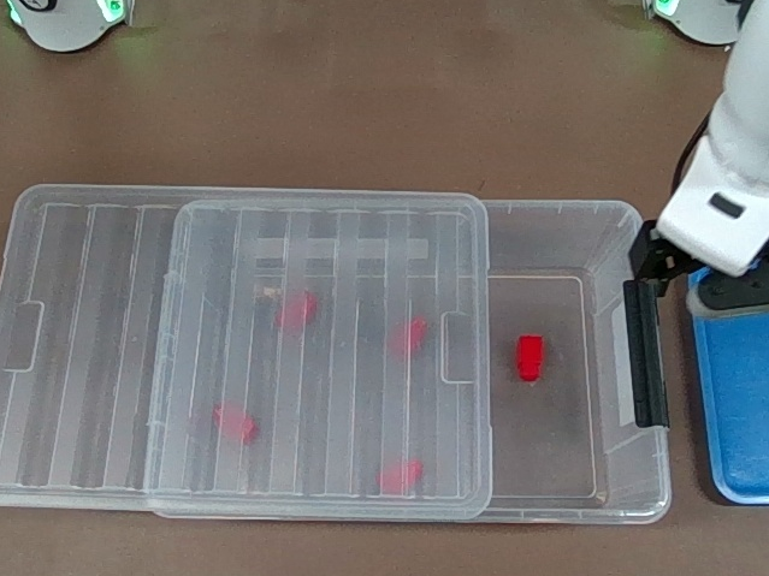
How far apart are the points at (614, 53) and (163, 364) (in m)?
0.867
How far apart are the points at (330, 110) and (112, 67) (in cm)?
36.8
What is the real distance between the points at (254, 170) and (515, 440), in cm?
56.2
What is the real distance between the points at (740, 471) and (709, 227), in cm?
65.3
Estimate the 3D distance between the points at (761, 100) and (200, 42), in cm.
104.8
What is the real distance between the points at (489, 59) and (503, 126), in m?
0.129
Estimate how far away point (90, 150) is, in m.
1.239
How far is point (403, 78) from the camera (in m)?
1.257
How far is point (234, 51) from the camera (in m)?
1.299
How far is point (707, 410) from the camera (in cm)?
105.7
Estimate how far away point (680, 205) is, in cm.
52.6
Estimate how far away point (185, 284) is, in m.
0.948
